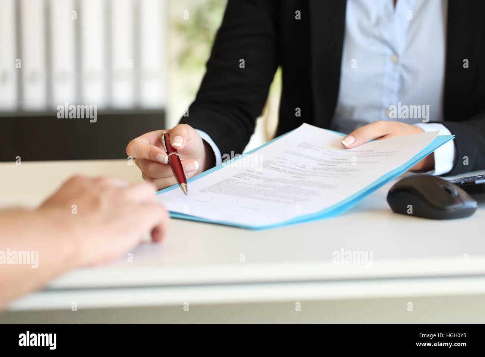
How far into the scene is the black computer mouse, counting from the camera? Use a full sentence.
From the viewpoint of this photo, the black computer mouse is 710 mm away.
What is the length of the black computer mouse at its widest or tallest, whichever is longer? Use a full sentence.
The longest side of the black computer mouse is approximately 97 mm.
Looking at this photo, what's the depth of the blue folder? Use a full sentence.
The camera sees the blue folder at a depth of 710 mm.
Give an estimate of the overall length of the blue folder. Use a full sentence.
The longest visible dimension of the blue folder is 324 mm.
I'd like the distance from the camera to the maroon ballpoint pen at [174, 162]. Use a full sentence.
The distance between the lens and the maroon ballpoint pen at [174, 162] is 821 mm.
